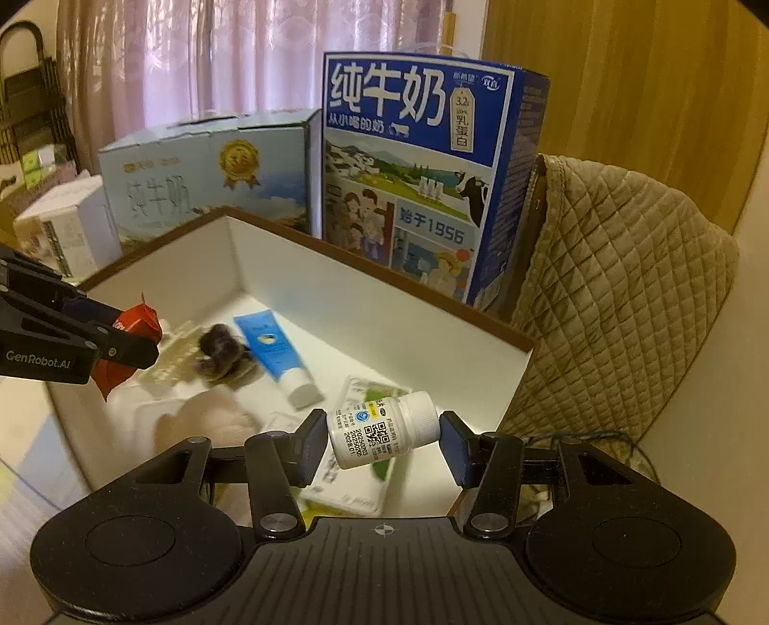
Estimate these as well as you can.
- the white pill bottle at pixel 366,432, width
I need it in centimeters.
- approx. 2.4 cm
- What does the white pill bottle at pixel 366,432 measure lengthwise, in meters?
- approx. 0.042 m
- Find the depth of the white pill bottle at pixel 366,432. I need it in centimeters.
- approx. 13.2 cm
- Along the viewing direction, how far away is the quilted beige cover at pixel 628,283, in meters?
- approx. 0.420 m
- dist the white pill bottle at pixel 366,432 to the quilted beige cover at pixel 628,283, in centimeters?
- approx. 46.7 cm
